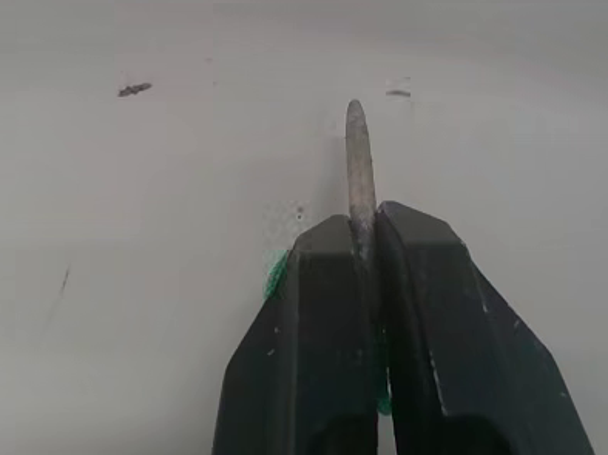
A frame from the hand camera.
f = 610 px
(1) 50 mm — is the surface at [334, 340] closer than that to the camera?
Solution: Nope
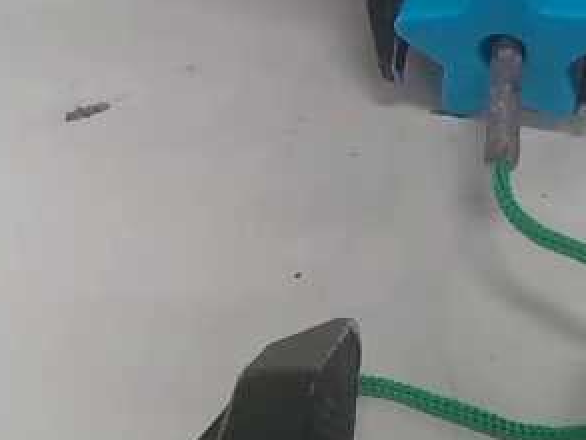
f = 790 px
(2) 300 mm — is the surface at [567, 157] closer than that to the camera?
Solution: Yep
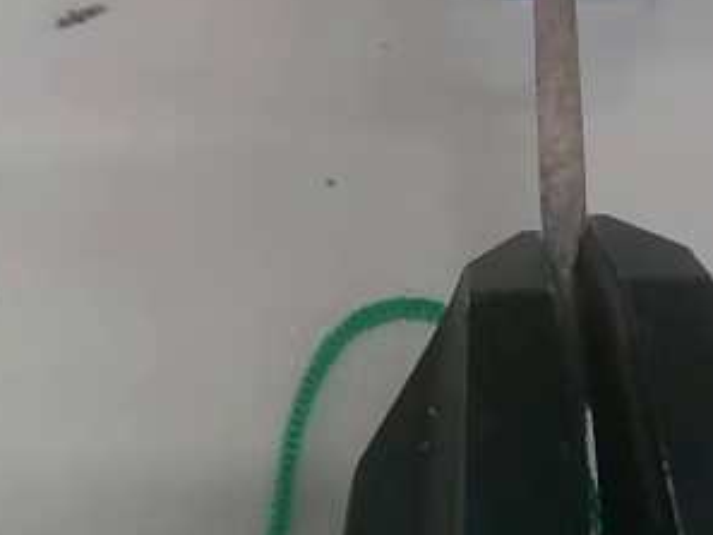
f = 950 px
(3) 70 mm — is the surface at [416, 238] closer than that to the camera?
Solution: Nope
